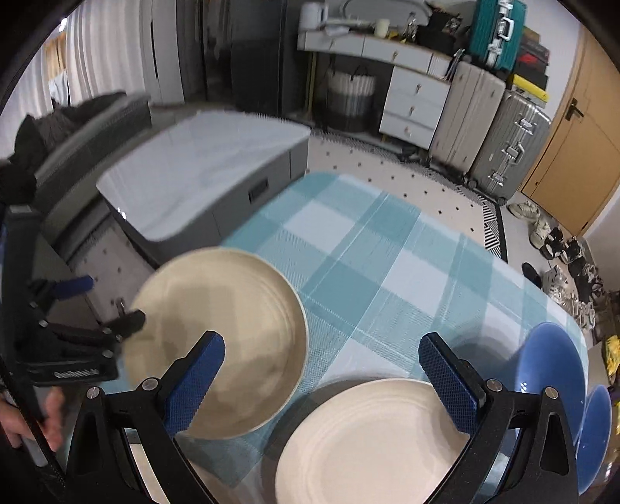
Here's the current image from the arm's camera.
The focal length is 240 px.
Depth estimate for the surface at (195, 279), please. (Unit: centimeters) 24.5 cm from the camera.
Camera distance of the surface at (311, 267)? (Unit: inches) Roughly 11.0 in from the viewpoint.
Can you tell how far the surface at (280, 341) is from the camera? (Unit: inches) It's 8.8 in away.
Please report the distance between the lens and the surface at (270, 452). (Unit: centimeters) About 16.5 cm from the camera.
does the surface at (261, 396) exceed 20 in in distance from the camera No.
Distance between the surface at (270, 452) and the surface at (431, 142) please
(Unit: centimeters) roughly 158.7 cm
